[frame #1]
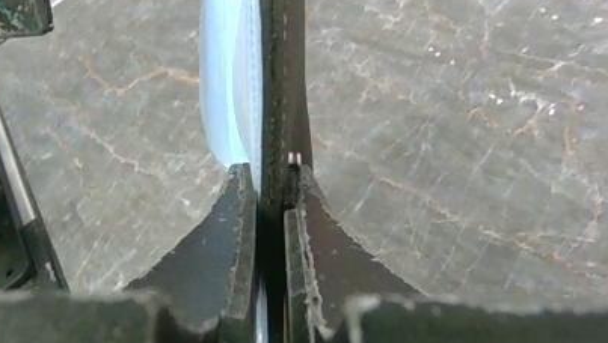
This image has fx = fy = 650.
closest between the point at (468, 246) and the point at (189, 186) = The point at (468, 246).
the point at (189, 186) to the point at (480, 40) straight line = 221 millimetres.
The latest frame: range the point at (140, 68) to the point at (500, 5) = 296 millimetres.
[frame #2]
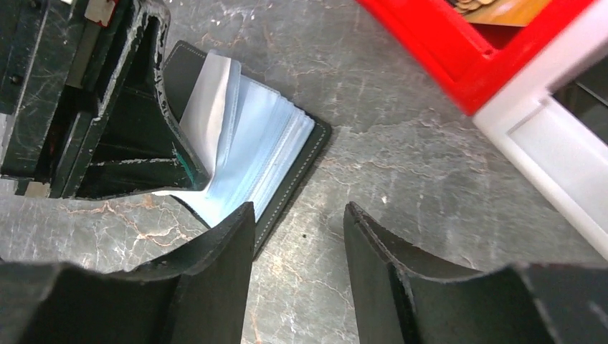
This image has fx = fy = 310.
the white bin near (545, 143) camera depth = 122 millimetres.
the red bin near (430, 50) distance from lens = 149 millimetres.
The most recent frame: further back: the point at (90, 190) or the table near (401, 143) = The table near (401, 143).
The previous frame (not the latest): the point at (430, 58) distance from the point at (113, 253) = 250 millimetres.
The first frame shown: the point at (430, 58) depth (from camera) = 437 millimetres.
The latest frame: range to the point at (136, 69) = 132 millimetres.
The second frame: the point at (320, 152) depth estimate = 197 millimetres.
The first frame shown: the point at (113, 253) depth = 443 millimetres.
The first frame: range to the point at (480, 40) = 432 millimetres.
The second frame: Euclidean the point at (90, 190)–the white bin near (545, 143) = 204 millimetres.
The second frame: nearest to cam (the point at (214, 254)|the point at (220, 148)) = The point at (214, 254).
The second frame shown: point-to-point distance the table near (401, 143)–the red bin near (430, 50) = 53 millimetres.
